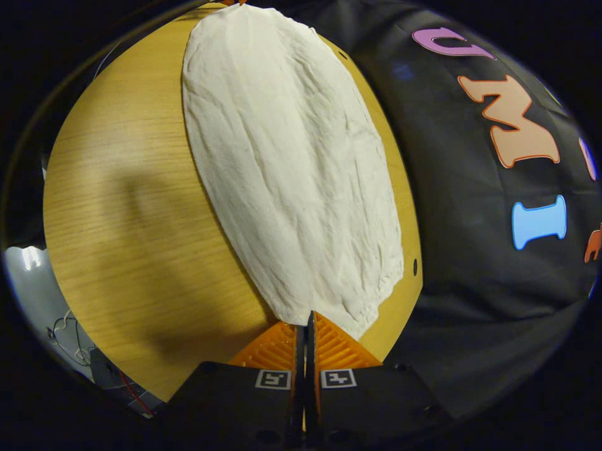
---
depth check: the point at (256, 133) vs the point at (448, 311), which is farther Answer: The point at (448, 311) is further away.
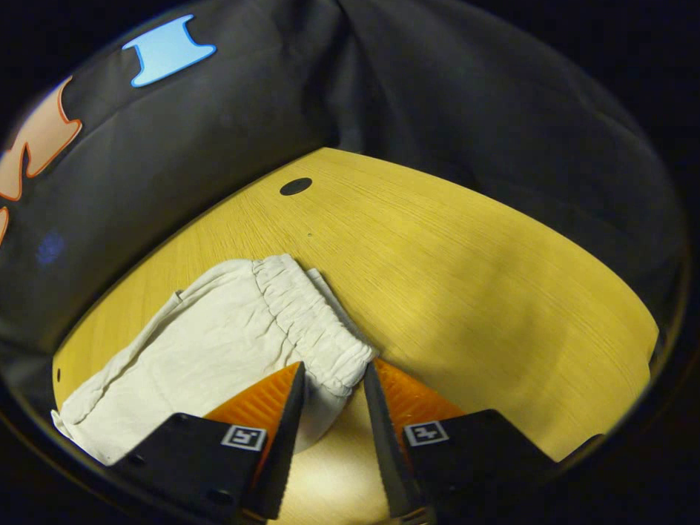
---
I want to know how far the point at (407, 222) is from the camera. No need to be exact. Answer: Looks like 239 millimetres.
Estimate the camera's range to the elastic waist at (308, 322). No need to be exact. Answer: It's about 150 millimetres away.
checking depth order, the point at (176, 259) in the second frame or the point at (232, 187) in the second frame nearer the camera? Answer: The point at (176, 259) in the second frame is closer to the camera.
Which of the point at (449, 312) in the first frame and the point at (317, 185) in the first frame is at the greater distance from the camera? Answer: The point at (449, 312) in the first frame is the farther one.
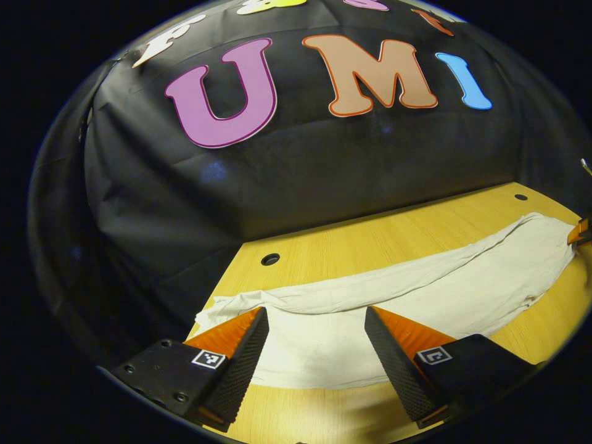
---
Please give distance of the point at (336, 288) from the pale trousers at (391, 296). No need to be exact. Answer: Somewhere around 96 millimetres.
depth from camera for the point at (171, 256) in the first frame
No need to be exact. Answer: Somewhere near 89 millimetres.
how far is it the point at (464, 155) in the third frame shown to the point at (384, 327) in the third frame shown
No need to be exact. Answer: approx 619 millimetres
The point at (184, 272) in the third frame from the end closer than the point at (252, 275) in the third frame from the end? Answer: Yep.
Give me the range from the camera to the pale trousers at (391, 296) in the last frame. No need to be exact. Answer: Roughly 258 millimetres from the viewpoint.
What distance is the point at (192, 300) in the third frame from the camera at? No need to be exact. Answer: 644 millimetres from the camera.
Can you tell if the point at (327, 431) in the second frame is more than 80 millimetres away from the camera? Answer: Yep.
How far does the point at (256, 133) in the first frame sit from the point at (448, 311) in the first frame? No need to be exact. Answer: That's roughly 900 millimetres.
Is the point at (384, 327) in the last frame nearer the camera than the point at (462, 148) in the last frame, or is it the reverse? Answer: The point at (384, 327) in the last frame, I think.
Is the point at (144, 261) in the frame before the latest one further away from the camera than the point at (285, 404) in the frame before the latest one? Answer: Yep.
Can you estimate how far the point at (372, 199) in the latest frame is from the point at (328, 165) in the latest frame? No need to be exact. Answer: Around 165 millimetres, point to point.
